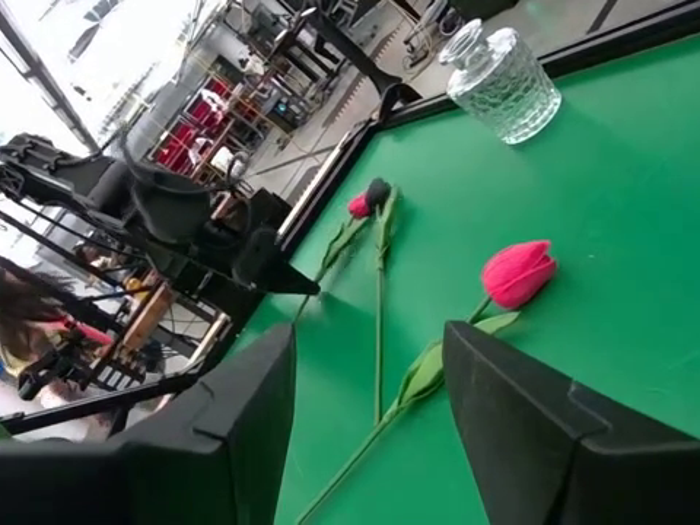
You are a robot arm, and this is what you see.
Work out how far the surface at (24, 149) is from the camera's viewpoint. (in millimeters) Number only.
567
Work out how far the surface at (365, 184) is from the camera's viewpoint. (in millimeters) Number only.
708
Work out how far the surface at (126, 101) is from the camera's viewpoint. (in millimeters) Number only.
4324
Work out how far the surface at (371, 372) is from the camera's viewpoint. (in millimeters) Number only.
409
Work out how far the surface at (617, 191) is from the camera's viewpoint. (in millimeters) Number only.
315
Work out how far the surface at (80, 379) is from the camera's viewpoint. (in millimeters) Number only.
2200
